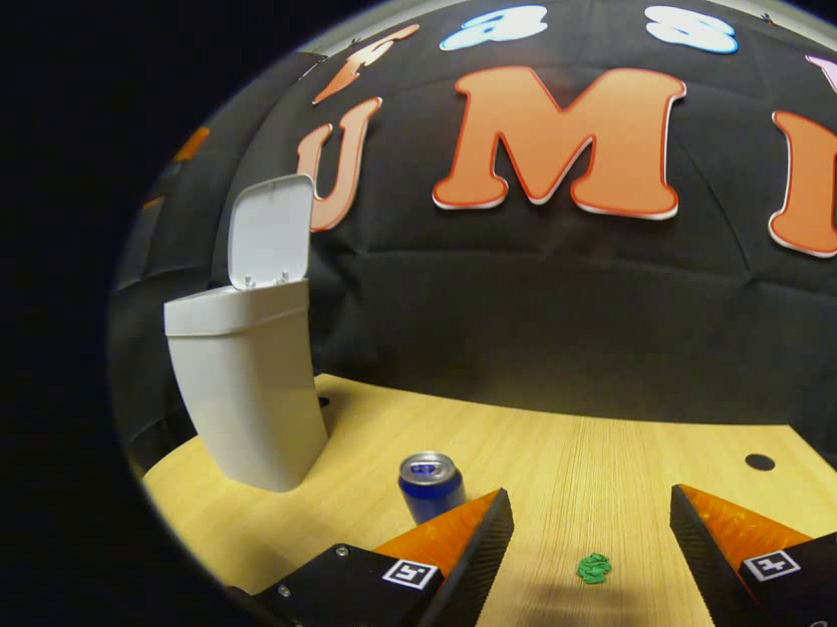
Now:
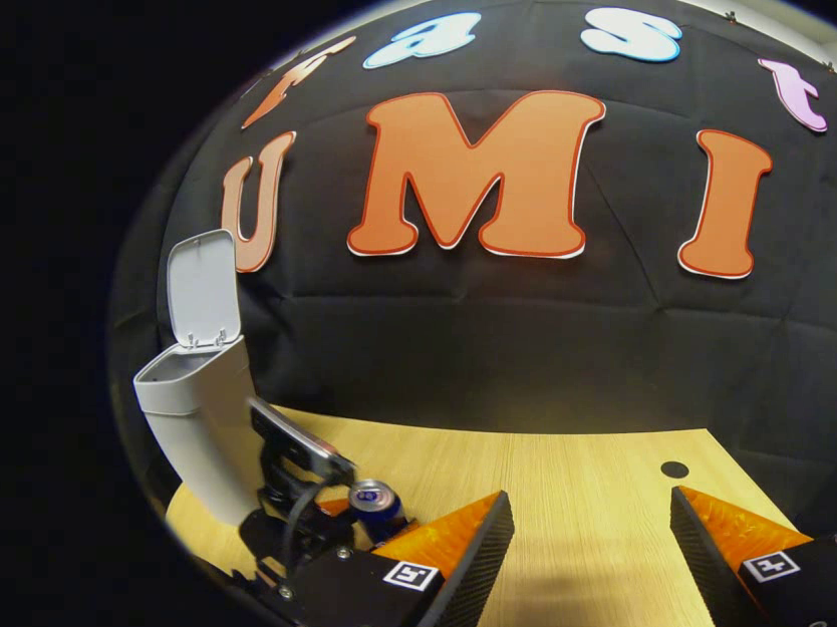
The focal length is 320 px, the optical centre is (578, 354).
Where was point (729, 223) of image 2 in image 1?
[813, 199]
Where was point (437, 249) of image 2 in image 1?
[526, 204]
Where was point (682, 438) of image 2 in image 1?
[766, 433]
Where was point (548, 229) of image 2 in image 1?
[642, 188]
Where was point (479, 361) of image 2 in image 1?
[560, 327]
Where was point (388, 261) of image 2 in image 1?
[474, 215]
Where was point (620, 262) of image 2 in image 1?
[712, 229]
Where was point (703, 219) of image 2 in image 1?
[789, 192]
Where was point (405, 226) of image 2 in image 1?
[495, 180]
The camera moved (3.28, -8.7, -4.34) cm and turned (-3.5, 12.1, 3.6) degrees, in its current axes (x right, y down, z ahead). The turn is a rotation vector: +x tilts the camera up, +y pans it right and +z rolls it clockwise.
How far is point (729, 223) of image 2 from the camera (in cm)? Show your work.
Match in image 1: (813, 199)
Lens distortion: too large to triangulate
Estimated depth ≈ 47.2 cm
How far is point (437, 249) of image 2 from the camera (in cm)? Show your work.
Match in image 1: (526, 204)
Lens distortion: too large to triangulate
Estimated depth ≈ 41.7 cm
